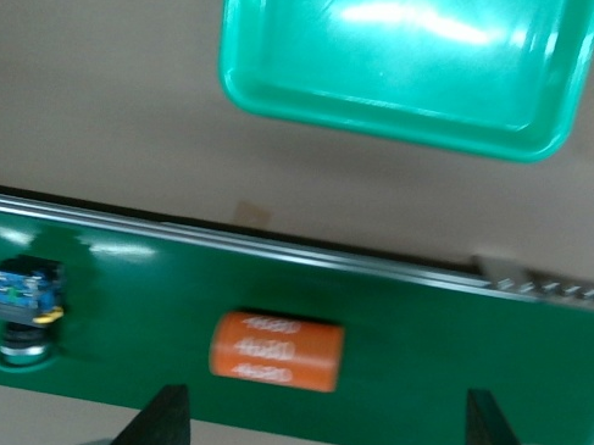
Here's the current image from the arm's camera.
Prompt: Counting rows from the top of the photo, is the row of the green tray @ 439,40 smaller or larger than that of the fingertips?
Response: smaller

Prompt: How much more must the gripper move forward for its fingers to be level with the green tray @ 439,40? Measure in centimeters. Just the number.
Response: 19.5

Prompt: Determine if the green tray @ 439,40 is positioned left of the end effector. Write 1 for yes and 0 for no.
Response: 0

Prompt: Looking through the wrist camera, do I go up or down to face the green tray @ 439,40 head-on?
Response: up

